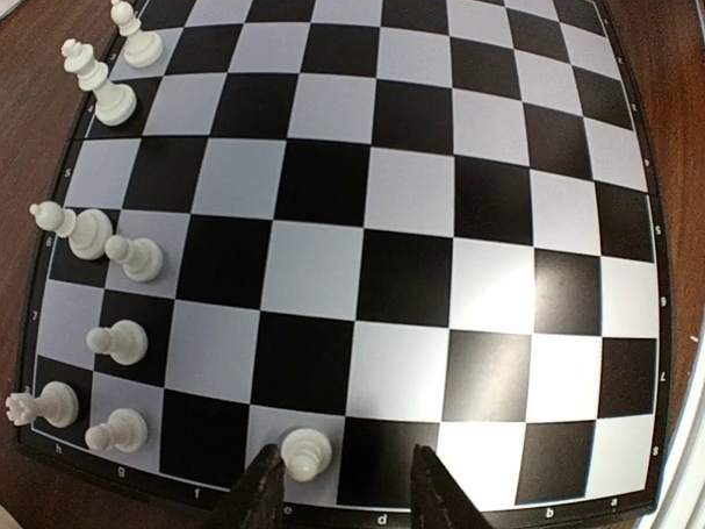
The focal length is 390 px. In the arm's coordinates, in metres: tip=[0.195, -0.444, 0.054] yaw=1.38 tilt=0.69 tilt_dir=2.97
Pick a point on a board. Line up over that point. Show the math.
Board: pixel (388, 173)
Spot straight below the gripper: (348, 445)
Gap right in the image ≈ 0.014 m
Gap up in the image ≈ 0.092 m
Image right, in the arm's axes = (cos(yaw), sin(yaw)) = (cos(1.38), sin(1.38)) = (0.190, 0.982)
Image up, in the arm's axes = (-sin(yaw), cos(yaw)) = (-0.982, 0.190)
Move = gap right * image right + gap up * image up = 0.014 * (0.190, 0.982) + 0.092 * (-0.982, 0.190) = (-0.088, 0.031) m
New position = tip + move = (0.195, -0.444) + (-0.088, 0.031) = (0.107, -0.413) m
Distance to move = sqrt((-0.088)^2 + 0.031^2) = 0.093 m
Already lined up (within 0.02 m)? 0.093 >= 0.02, so no
